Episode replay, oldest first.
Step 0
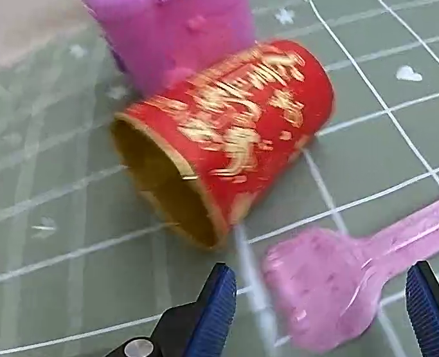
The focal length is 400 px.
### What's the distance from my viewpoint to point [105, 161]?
Approximately 0.234 m.

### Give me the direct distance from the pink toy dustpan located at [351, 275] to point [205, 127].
Approximately 0.081 m.

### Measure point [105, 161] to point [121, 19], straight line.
Approximately 0.092 m.

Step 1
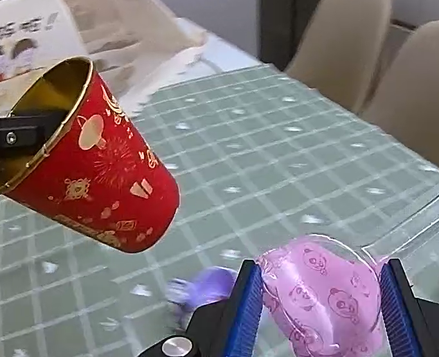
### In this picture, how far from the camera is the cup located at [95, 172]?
Approximately 0.154 m.

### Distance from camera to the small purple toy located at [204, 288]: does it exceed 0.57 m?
No.

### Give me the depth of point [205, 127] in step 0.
Approximately 0.137 m.

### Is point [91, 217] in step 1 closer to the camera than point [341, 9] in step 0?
Yes.

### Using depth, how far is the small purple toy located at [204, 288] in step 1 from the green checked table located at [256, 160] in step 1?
Approximately 0.254 m.

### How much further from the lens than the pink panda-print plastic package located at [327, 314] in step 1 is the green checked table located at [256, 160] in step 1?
Approximately 0.421 m.

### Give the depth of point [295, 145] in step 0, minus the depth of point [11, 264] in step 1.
-0.255 m.

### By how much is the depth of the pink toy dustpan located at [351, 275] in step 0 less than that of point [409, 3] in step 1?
0.999 m.

